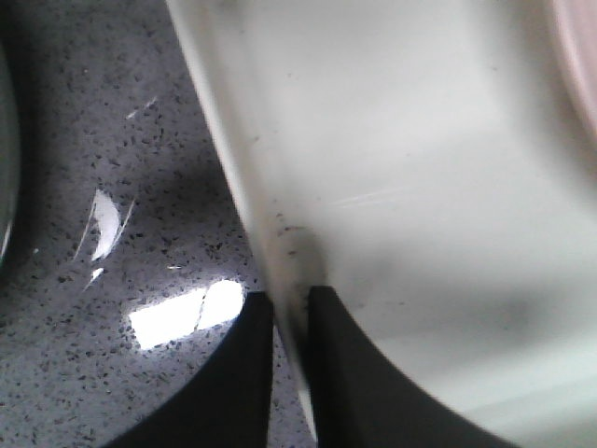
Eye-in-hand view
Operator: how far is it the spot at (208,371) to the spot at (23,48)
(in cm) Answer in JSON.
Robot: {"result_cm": 17.4}
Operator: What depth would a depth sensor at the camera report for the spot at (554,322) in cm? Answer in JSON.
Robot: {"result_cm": 13.5}
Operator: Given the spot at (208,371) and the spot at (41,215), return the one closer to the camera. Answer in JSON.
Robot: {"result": "spot at (208,371)"}
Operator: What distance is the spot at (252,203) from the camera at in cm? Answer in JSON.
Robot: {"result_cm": 12.6}
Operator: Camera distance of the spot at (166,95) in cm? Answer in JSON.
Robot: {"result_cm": 19.3}
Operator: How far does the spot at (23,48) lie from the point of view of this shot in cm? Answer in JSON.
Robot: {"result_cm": 19.0}
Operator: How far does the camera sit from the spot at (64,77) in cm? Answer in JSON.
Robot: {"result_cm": 19.1}
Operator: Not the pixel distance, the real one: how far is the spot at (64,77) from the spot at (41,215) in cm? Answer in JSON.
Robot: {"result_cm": 5.9}
